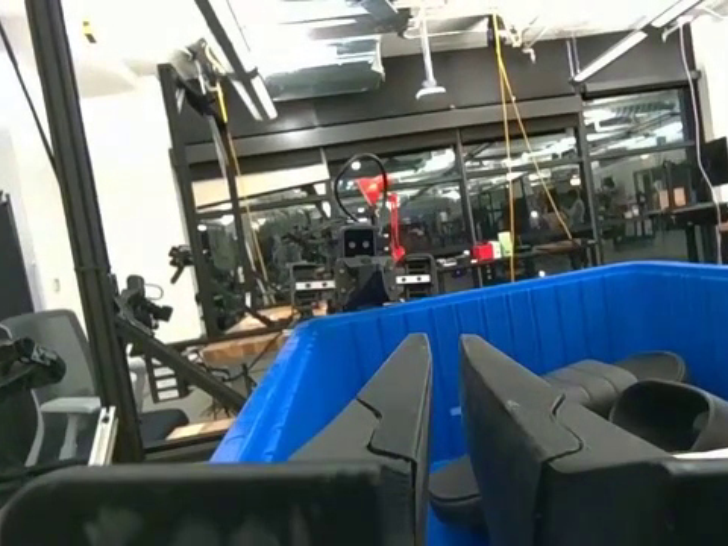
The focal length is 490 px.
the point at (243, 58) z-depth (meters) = 3.2
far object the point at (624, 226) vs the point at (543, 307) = point at (624, 226)
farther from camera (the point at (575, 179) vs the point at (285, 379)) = point at (575, 179)
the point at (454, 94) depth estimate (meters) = 5.3
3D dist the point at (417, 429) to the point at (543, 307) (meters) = 0.6
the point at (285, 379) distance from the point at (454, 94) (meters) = 5.5
